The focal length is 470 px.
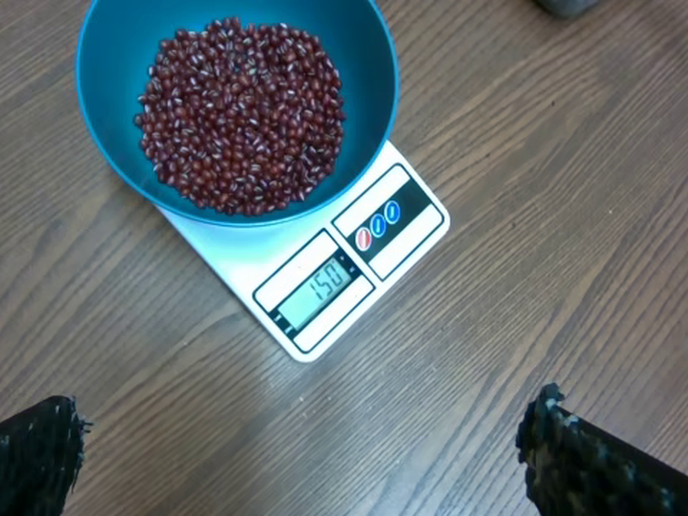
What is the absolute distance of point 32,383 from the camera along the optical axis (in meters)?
0.28

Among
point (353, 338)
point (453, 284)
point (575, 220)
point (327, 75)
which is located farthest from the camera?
point (575, 220)

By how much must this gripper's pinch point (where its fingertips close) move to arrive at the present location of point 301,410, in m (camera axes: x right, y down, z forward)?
(-0.021, 0.070, 0.222)

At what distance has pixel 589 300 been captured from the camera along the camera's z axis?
14.70 inches

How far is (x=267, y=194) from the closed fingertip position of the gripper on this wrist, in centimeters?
20.6

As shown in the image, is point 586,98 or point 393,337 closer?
point 393,337

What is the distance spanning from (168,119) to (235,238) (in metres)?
0.08

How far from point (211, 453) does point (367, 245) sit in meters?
0.17

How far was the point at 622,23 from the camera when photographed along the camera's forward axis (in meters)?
0.42

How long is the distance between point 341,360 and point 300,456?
0.07 m

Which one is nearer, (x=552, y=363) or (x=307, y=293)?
(x=307, y=293)

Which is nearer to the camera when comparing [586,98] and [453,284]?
[453,284]

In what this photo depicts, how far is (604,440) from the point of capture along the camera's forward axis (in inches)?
3.05

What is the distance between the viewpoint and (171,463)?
0.966 ft

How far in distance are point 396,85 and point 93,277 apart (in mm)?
229

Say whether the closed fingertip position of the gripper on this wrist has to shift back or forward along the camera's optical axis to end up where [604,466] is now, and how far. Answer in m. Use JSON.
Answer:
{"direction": "back", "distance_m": 0.020}

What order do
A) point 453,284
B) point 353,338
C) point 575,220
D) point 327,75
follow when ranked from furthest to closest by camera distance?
point 575,220
point 453,284
point 353,338
point 327,75

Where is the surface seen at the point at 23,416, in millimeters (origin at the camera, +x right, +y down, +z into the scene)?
(-56, 28, 76)

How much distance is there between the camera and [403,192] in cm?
33.4

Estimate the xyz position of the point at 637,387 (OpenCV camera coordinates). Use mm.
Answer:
(223, 99, 370)

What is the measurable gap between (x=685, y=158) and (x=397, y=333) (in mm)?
295

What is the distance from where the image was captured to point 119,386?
29.5 centimetres

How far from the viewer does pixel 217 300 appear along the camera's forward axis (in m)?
0.32

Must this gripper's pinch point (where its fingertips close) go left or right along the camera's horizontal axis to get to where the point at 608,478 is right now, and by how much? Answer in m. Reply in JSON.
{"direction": "right", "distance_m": 0.049}

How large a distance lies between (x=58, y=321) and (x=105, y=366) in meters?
0.04

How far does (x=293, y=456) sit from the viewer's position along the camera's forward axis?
0.31 meters

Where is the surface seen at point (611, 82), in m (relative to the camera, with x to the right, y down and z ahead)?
(0.225, -0.149, 0.409)
